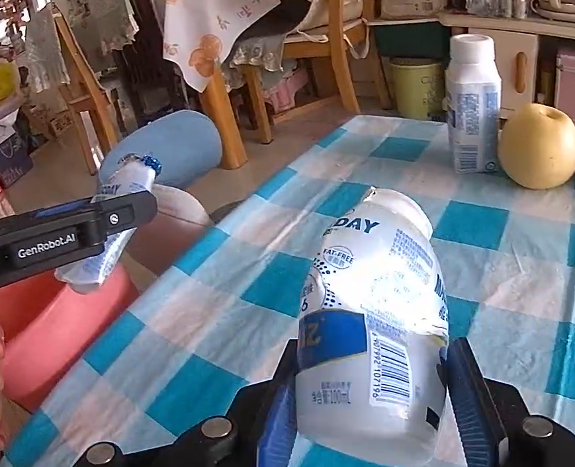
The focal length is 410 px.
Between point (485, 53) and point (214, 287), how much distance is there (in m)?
0.303

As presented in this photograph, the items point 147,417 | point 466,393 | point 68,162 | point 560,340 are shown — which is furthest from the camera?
point 68,162

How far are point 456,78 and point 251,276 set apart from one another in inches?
9.62

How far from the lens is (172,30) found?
1.165m

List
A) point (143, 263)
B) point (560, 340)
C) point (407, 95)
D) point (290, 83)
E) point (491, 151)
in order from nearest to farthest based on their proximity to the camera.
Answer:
point (560, 340) < point (491, 151) < point (143, 263) < point (407, 95) < point (290, 83)

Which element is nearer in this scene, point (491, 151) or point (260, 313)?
point (260, 313)

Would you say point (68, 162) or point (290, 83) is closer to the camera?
point (290, 83)

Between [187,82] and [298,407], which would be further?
[187,82]

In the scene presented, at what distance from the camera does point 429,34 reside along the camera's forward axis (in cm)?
128.9

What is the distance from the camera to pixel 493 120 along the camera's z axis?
327 millimetres

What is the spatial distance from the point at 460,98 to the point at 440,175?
0.083m

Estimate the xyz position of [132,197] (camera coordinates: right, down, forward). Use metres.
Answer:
(-0.087, -0.020, 0.214)

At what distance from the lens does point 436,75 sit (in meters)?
1.381

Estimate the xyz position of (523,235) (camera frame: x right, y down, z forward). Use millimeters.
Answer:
(185, 1, 281)

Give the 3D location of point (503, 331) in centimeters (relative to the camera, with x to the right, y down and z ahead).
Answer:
(13.2, 6.1, 21.9)

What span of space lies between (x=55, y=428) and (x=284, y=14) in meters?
1.479

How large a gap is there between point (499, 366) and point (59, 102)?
376.9cm

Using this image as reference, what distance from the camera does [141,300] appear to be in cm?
32.1

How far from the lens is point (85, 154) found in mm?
1916

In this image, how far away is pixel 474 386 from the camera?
86mm

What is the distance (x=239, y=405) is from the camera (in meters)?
0.090

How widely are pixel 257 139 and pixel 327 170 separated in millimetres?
1349

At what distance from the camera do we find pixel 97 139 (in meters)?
1.849
